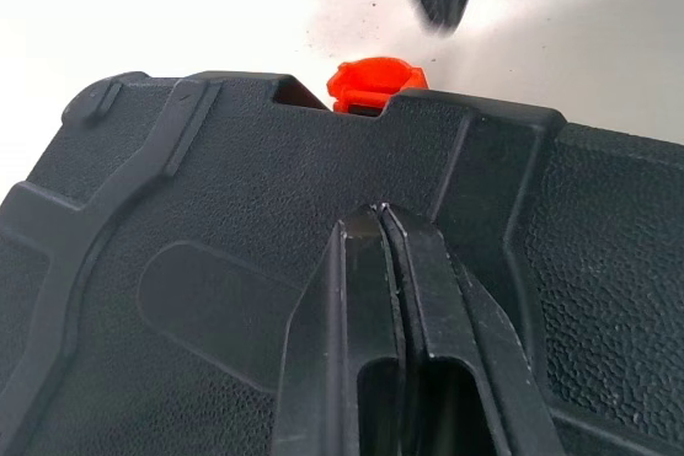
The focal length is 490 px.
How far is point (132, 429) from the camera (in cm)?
11.2
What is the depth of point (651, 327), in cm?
8.8
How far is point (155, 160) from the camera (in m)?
0.15
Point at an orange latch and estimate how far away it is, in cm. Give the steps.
Pixel: (361, 85)
Endpoints: (330, 93), (424, 74)
Size in pixels = sqrt((424 - 330)^2 + (93 - 74)^2) = 96 px
Physical size: about 3.0 cm
Depth = focal length * physical size / size in pixels = 490 * 3.0 / 96 = 15.3 cm
